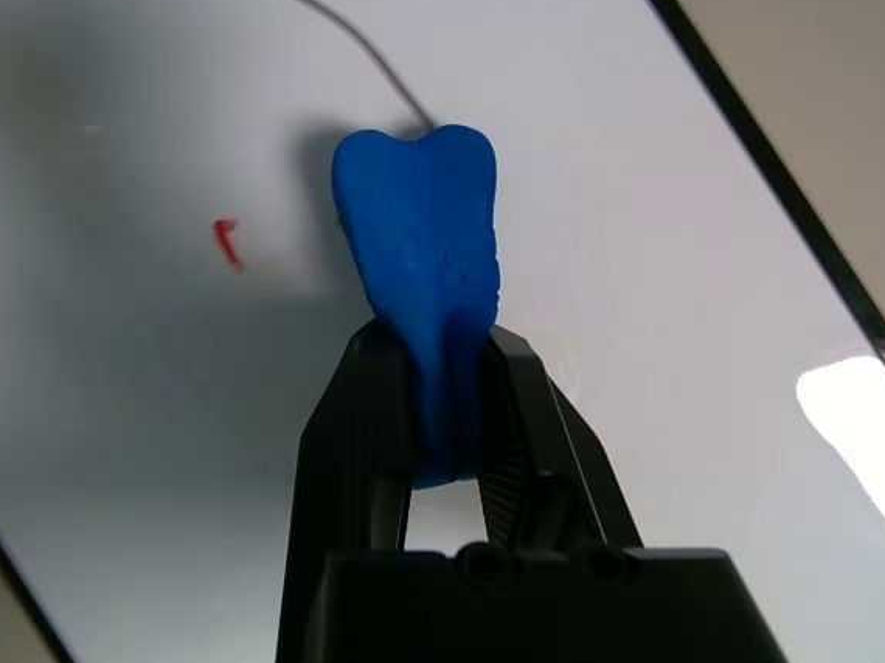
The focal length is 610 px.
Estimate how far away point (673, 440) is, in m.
0.174
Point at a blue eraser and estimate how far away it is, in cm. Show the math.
Pixel: (413, 199)
Opposite edges: (412, 142), (431, 484)
Size in pixels = √((431 − 412)² + (484 − 142)²) = 343 px
Real size ≈ 6.8 cm
Distance from the camera = focal length × real size / size in pixels = 610 × 6.8 / 343 = 12.1 cm
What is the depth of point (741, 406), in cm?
17.4
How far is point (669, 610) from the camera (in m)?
0.062
